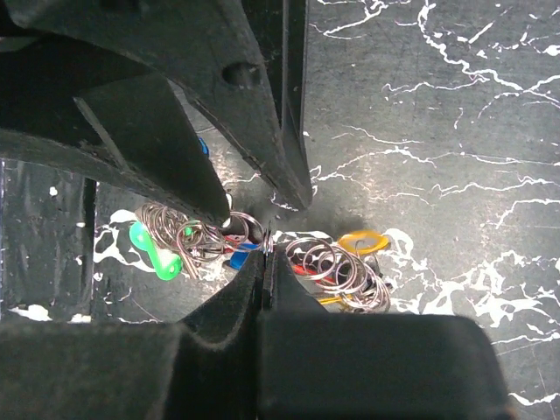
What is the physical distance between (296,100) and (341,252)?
12.6 centimetres

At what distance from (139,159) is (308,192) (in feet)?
0.199

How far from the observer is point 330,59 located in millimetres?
238

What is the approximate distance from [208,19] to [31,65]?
0.055m

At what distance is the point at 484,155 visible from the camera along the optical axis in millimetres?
235

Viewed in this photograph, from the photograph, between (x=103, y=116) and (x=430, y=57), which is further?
(x=430, y=57)

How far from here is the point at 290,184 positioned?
129 millimetres

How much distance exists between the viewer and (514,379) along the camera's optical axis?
0.247 m

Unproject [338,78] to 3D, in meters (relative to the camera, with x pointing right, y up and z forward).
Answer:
(0.037, 0.083, 0.239)

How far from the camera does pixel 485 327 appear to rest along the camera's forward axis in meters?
0.245

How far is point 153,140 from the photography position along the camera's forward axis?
0.413ft

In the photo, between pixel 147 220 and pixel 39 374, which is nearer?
pixel 39 374

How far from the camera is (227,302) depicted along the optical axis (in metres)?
0.091

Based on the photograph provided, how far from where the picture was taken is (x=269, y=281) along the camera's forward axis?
10.7 cm

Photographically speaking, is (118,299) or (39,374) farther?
(118,299)

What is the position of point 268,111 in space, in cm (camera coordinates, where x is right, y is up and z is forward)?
(-0.3, 2.5, 9.7)
